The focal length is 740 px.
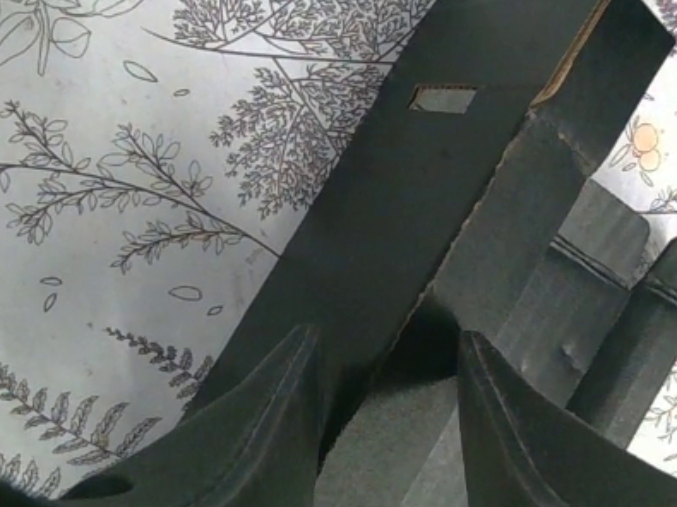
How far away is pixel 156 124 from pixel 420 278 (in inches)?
3.60

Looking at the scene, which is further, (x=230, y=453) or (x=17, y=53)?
(x=17, y=53)

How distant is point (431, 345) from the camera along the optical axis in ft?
0.473

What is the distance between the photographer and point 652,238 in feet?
0.794

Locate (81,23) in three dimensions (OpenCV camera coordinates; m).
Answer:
(-0.063, -0.057, 0.188)

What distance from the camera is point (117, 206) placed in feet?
0.645

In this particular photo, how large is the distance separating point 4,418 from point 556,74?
0.526ft

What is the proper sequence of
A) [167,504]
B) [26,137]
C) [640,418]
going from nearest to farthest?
1. [167,504]
2. [26,137]
3. [640,418]

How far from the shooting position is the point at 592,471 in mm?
76

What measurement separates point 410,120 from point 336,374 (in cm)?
6.9

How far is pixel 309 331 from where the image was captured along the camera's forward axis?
0.463ft

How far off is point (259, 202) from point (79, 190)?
0.150 ft

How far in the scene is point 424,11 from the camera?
0.688 ft

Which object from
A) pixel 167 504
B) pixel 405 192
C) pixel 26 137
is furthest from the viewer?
pixel 26 137

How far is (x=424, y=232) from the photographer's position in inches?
5.90

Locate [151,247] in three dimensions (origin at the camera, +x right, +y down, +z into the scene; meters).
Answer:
(-0.049, -0.002, 0.200)

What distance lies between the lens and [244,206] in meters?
0.205

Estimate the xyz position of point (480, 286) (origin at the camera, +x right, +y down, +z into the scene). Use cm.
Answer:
(2.9, 0.7, 14.6)

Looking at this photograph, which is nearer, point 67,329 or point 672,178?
point 67,329

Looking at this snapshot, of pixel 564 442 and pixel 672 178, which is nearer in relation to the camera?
pixel 564 442

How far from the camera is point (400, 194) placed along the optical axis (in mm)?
167

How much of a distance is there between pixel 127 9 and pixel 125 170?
40 mm

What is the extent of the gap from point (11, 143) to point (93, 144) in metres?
0.019
